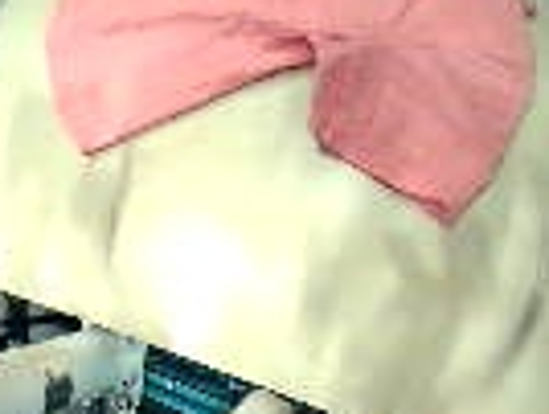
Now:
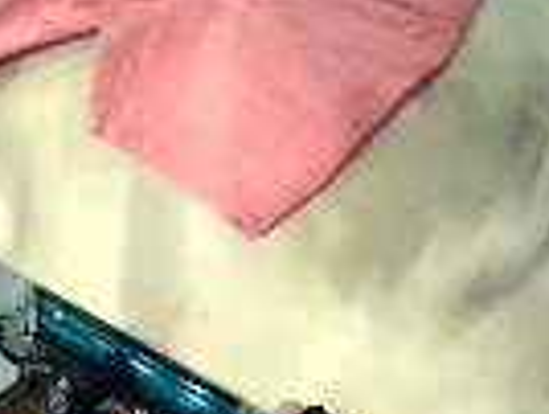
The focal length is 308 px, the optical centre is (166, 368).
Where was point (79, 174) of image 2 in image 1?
[220, 243]
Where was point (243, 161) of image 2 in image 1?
[367, 223]
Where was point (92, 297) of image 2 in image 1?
[226, 354]
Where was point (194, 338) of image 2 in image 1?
[333, 378]
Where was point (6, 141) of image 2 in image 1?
[138, 218]
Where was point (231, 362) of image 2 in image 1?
[369, 395]
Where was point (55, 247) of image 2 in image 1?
[188, 311]
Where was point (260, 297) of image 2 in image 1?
[391, 330]
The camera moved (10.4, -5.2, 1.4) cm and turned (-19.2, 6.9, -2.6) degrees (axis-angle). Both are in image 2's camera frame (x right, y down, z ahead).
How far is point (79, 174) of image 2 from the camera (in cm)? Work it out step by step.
Match in image 1: (220, 243)
Lens distortion: too large to triangulate
Depth by eye ~ 23.3 cm
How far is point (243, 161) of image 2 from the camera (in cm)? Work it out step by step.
Match in image 1: (367, 223)
Lens distortion: too large to triangulate
Depth by eye ~ 17.2 cm
